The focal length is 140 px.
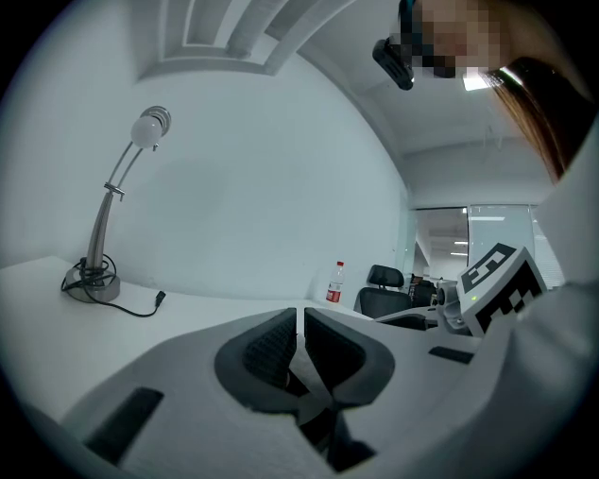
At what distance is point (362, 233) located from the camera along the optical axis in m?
1.01

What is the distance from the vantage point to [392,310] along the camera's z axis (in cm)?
103.4

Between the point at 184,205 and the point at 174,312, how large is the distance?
321 mm

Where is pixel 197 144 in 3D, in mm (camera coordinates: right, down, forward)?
(-358, -337, 384)

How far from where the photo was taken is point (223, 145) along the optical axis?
43.7 cm

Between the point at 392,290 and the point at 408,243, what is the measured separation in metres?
1.09

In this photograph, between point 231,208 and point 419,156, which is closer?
point 231,208

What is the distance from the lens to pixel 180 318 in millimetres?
250

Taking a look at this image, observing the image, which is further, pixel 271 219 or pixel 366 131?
pixel 366 131

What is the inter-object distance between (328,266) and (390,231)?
1044 millimetres

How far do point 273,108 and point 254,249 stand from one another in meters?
0.68

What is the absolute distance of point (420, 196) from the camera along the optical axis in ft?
6.46

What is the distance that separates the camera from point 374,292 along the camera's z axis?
1062 mm

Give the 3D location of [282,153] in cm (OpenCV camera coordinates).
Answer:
(-7.5, -39.1, 58.8)

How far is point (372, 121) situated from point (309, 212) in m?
1.95

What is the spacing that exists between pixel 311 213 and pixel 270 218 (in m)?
0.22

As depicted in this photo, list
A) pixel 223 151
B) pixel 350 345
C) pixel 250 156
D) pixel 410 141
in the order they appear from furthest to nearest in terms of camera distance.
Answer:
pixel 410 141, pixel 250 156, pixel 223 151, pixel 350 345

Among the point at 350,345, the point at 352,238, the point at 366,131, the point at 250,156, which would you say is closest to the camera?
the point at 350,345

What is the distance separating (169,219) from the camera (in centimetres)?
35.6

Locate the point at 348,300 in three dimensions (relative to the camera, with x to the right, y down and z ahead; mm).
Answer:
(346, 438, 939)

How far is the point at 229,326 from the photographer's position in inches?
2.63

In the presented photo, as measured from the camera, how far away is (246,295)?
1.686 feet

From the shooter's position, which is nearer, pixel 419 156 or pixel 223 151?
pixel 223 151
